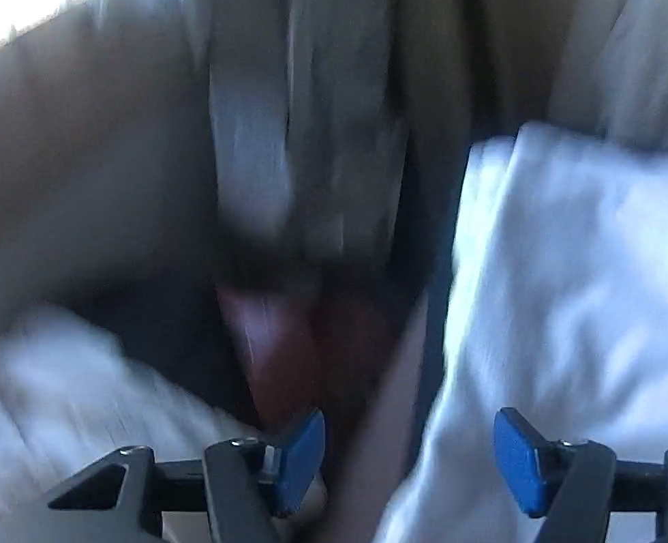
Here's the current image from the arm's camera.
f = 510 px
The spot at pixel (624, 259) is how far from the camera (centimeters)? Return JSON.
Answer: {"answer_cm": 26.3}
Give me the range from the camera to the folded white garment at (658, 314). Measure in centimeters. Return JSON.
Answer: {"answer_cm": 23.2}
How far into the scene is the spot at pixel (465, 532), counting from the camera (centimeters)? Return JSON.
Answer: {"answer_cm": 18.2}
